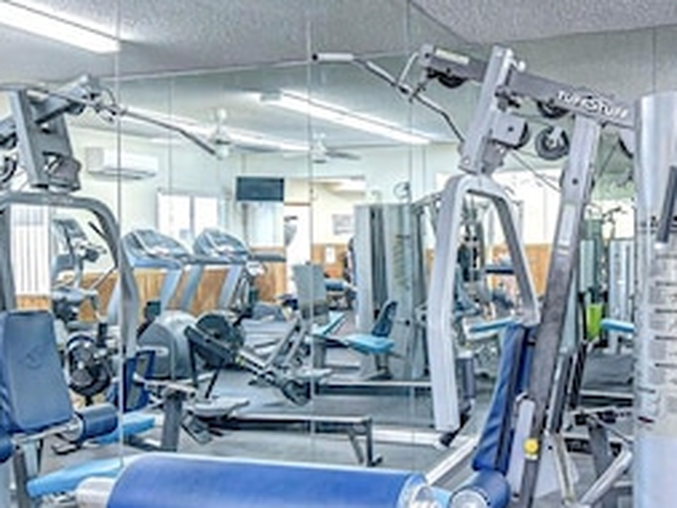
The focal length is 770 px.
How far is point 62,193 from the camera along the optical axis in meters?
2.62

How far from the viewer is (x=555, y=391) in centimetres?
257

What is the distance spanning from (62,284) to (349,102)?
7.66ft

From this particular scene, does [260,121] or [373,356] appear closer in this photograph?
[260,121]

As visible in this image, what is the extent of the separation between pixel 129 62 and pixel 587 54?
3.72m

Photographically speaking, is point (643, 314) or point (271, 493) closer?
point (271, 493)

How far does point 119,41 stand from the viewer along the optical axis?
8.74ft

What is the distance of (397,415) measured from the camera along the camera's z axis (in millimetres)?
5595

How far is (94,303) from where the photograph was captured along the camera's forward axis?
2881mm

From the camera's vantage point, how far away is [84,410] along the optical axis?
3.27 metres

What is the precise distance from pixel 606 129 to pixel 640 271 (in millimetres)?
778

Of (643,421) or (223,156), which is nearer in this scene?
(643,421)

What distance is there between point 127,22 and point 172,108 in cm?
41

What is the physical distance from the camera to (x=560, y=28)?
506 centimetres

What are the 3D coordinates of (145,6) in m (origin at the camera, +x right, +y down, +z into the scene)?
(-0.67, -0.91, 2.97)

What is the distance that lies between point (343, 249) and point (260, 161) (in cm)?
200

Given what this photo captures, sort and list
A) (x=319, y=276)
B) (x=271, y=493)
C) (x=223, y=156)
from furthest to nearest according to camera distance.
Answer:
1. (x=319, y=276)
2. (x=223, y=156)
3. (x=271, y=493)

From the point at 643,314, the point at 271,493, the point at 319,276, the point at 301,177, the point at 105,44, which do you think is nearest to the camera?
the point at 271,493

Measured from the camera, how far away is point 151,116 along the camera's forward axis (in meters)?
2.90

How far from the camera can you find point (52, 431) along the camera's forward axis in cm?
320

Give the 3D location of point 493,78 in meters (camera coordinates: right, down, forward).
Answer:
(0.49, -0.54, 2.31)

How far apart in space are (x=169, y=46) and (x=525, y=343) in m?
1.79

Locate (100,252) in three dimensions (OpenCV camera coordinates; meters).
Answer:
(-0.76, -0.01, 2.81)
